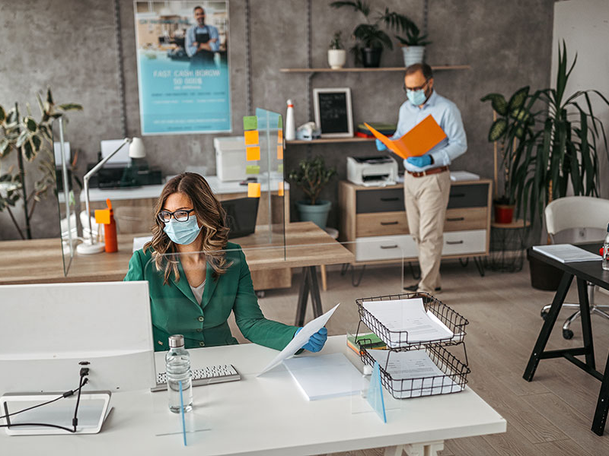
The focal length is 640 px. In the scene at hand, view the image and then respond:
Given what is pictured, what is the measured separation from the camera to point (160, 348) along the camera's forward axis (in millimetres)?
1976

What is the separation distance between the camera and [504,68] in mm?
5426

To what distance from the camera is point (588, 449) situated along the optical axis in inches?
106

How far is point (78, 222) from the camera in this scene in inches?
128

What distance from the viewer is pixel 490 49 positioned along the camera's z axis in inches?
211

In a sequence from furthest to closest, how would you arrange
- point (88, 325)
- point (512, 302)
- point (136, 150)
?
point (512, 302) > point (136, 150) > point (88, 325)

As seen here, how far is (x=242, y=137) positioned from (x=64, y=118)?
4.14 ft

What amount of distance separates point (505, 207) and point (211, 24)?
107 inches

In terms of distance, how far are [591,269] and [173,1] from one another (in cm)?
340

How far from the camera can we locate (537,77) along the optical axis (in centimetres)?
552

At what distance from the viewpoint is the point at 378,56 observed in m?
4.98

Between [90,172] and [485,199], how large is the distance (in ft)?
10.1

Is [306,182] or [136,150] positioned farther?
[306,182]

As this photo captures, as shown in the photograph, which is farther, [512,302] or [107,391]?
[512,302]

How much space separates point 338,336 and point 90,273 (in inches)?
53.8

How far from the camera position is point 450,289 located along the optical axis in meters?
4.87

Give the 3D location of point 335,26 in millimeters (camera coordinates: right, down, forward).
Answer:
(240, -1575, 5023)

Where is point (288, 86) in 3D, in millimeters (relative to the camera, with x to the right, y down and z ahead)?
(-128, -1113, 5051)

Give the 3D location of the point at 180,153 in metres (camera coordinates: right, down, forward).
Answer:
(-0.96, -0.58, 4.99)

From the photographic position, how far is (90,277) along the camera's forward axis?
9.58 ft

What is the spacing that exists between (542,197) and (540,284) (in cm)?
66

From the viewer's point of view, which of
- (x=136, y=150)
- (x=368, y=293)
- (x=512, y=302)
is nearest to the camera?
(x=368, y=293)

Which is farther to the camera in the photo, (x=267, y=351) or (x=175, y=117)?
(x=175, y=117)
